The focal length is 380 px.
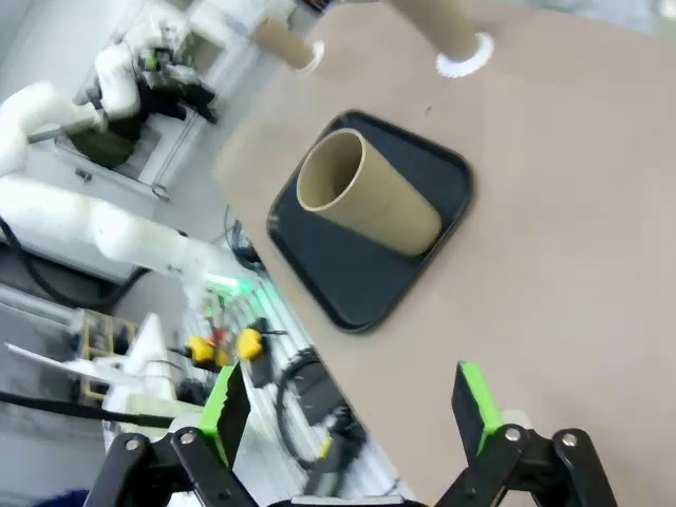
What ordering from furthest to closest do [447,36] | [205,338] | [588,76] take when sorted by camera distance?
[205,338]
[447,36]
[588,76]

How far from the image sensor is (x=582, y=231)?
32.1 centimetres

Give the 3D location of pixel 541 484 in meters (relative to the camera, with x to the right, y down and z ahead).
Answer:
(0.055, 0.060, 0.082)

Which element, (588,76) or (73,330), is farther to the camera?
(73,330)

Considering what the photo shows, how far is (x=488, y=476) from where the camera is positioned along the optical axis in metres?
0.075

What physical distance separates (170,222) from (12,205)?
10.389ft

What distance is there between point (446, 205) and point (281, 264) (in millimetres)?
297

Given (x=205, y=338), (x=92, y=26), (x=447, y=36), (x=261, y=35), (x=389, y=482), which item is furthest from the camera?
(x=92, y=26)

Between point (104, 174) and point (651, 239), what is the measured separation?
4290 mm

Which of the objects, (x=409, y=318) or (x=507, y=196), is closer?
(x=507, y=196)

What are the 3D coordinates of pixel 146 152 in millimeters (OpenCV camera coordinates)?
(-2022, -1169, 3523)

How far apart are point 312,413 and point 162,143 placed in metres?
3.749

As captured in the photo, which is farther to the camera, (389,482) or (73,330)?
(73,330)

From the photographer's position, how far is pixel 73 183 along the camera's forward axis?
3.240 metres

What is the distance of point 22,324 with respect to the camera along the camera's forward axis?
264.1 centimetres

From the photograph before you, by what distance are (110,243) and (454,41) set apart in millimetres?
720

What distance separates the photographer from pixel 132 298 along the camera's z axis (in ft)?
12.437

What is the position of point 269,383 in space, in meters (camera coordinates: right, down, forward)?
(-0.148, 0.249, 0.769)

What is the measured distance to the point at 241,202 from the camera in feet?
2.620

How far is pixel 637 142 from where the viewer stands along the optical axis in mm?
294

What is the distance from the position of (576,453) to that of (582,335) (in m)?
0.270

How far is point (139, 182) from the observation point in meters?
3.664

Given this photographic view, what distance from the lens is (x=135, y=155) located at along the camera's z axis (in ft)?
11.393
